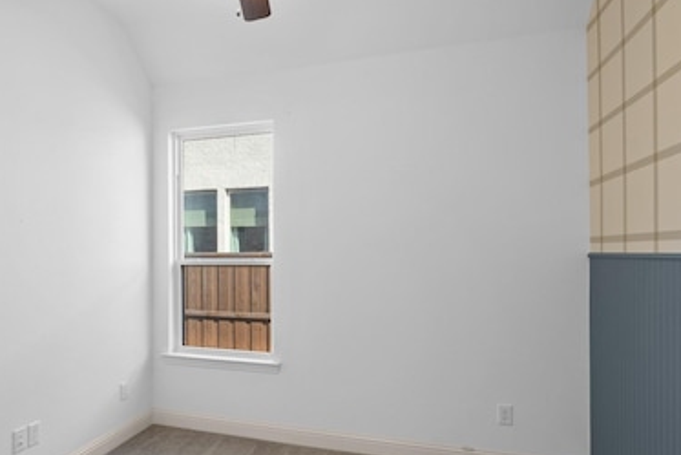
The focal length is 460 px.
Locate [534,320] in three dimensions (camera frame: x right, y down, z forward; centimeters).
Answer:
(108, 56, 282)

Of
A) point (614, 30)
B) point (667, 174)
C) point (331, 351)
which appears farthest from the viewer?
point (331, 351)

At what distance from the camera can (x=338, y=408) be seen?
297cm

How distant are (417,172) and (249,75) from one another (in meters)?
1.36

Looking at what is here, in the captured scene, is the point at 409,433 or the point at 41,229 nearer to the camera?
the point at 41,229

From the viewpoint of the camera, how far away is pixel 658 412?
1.96 m

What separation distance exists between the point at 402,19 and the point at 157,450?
10.2 ft

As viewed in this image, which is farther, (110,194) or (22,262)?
(110,194)

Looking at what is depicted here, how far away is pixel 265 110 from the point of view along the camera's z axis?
3219 millimetres

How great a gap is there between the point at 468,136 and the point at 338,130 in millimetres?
791

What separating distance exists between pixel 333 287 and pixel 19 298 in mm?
1853

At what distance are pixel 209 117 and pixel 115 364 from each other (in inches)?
73.1

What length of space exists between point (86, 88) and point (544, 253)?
2880 millimetres

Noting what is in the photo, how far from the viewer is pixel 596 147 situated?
2742 mm

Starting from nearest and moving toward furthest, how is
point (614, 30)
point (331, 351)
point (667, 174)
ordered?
1. point (667, 174)
2. point (614, 30)
3. point (331, 351)

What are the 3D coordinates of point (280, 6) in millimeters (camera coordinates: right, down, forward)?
(-397, -1320, 2859)

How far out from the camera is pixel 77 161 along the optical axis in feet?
8.36

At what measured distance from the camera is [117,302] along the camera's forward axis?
2.86 metres

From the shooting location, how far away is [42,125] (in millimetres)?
2307

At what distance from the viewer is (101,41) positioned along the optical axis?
2.79m

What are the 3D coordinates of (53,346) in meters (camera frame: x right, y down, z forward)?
(-1.62, 0.67, 2.29)

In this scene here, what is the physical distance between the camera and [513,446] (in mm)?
2769

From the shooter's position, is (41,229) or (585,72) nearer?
(41,229)
